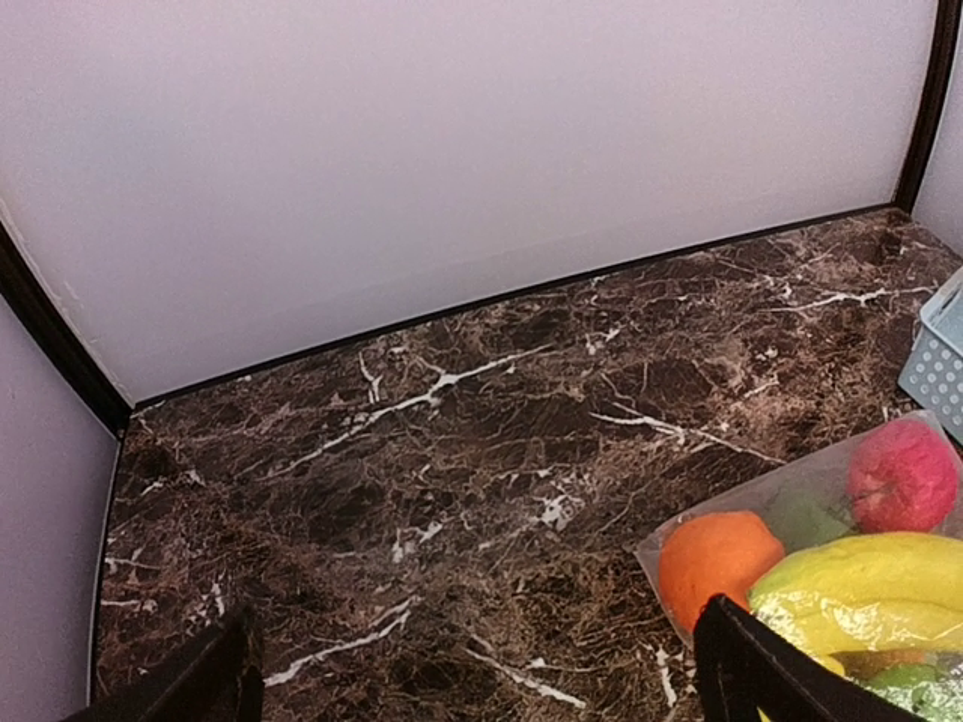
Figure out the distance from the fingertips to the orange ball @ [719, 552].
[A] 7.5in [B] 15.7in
A
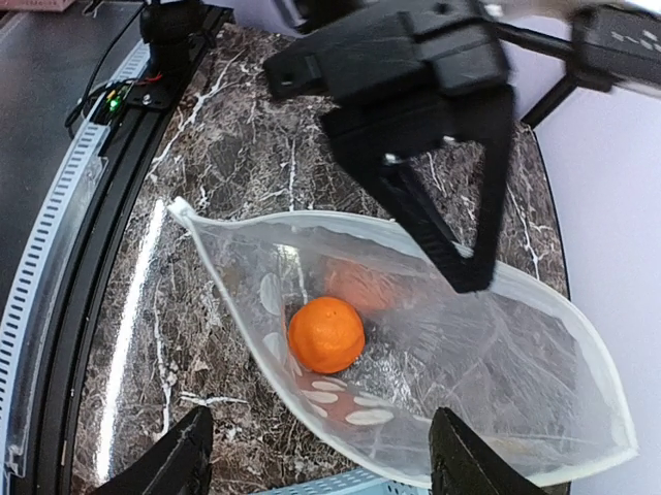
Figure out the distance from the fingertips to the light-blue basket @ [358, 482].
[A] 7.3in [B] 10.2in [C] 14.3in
B
